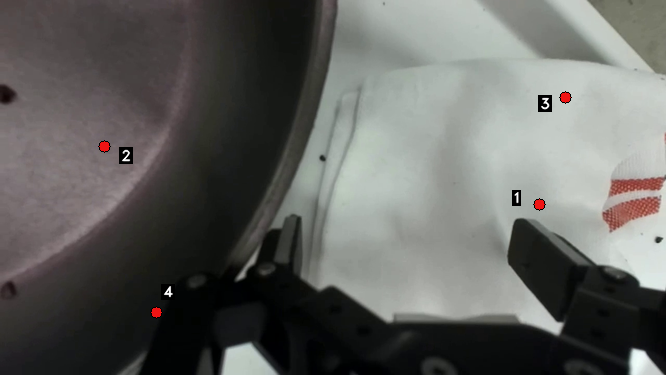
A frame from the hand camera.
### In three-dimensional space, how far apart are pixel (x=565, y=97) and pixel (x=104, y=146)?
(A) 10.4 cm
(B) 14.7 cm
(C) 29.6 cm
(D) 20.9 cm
(D)

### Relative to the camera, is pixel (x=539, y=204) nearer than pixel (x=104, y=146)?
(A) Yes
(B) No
(B)

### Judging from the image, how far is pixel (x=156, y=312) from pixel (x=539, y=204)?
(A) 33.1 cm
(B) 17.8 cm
(B)

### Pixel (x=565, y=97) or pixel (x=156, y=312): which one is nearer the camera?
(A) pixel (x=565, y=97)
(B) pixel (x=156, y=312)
(B)

